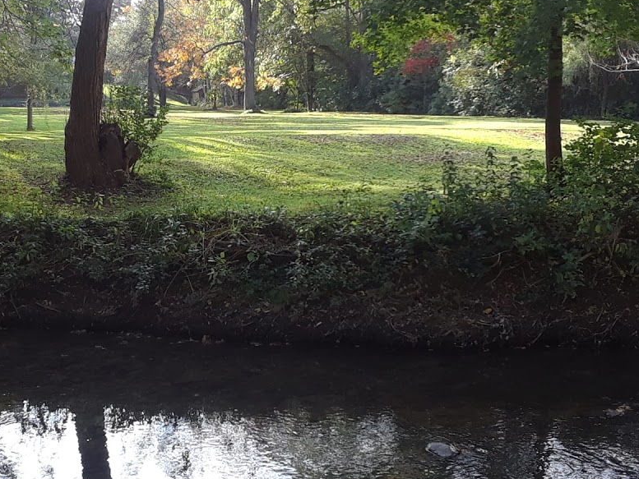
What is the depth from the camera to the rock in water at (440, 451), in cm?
693.8
